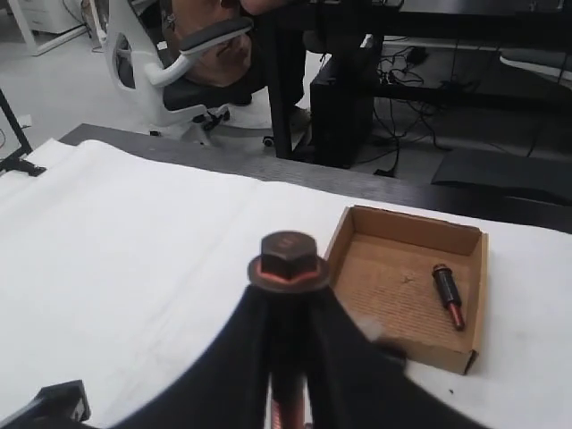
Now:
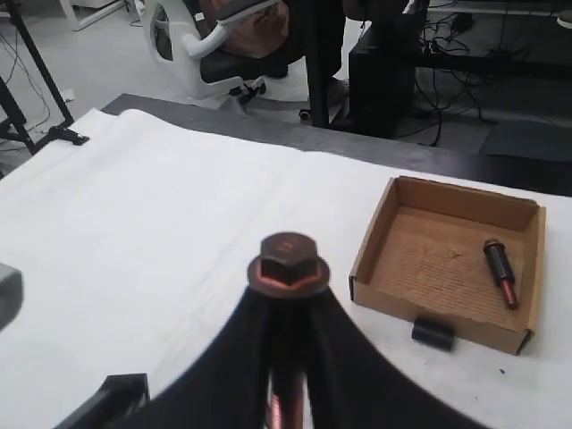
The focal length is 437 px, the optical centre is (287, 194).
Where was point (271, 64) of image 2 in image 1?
[234, 93]
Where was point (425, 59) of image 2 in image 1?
[383, 90]
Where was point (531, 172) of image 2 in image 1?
[475, 199]
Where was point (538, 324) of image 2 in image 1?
[482, 345]
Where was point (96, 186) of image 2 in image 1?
[53, 217]
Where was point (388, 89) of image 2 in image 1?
[348, 118]
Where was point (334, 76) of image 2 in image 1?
[297, 105]
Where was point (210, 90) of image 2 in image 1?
[173, 118]
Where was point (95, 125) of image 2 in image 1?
[52, 155]
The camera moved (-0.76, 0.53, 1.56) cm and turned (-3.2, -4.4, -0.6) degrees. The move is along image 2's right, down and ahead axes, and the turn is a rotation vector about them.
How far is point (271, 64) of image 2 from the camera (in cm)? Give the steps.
In image 1: (234, 93)
Lens distortion: small
With the camera's turn undone = (234, 93) rotated by (3.2, 4.4, 0.6) degrees = (268, 67)
Shift in x = 268 − 271 = -3 px, too small to triangulate
Depth by eye ≈ 159.9 cm
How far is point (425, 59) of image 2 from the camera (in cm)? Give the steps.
In image 1: (383, 90)
Lens distortion: small
With the camera's turn undone = (383, 90) rotated by (3.2, 4.4, 0.6) degrees = (422, 63)
Shift in y = 63 − 59 = 4 px, too small to triangulate
Depth by eye ≈ 204.6 cm
